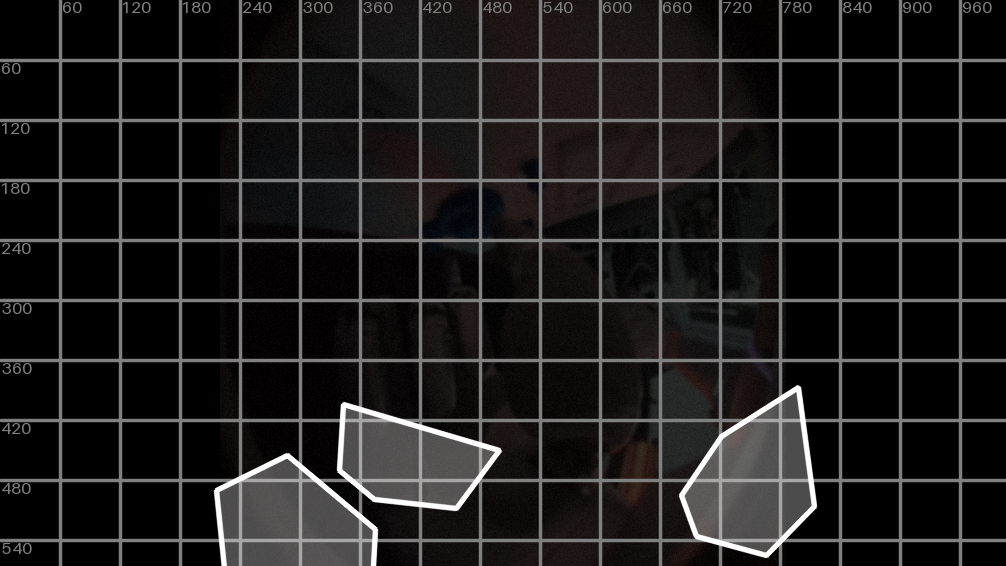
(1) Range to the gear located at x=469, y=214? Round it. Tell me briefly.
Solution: Roughly 5 in from the viewpoint.
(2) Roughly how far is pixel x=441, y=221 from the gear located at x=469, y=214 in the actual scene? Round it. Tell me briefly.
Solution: Somewhere around 1 in.
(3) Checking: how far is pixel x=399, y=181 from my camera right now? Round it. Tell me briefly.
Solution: 3 in, roughly.
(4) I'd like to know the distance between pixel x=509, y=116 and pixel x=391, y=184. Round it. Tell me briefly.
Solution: Roughly 3 in in a straight line.
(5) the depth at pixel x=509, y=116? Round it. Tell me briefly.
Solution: The camera is 2 in from pixel x=509, y=116.
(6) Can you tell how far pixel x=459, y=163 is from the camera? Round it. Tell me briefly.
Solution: The camera is 3 in from pixel x=459, y=163.
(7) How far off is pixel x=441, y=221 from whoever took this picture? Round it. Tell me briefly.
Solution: 5 in, roughly.
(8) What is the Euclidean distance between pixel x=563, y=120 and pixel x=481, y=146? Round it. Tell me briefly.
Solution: They're about 2 in apart.
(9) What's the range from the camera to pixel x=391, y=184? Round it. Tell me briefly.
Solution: Around 3 in.
